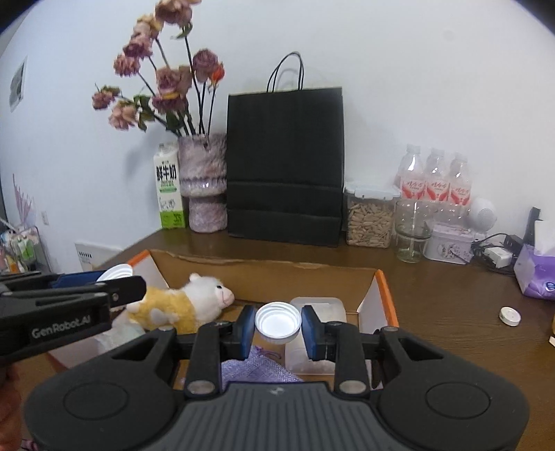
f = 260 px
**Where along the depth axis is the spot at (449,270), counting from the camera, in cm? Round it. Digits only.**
43

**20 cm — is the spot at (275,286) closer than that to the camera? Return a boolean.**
False

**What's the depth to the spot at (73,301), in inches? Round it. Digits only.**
3

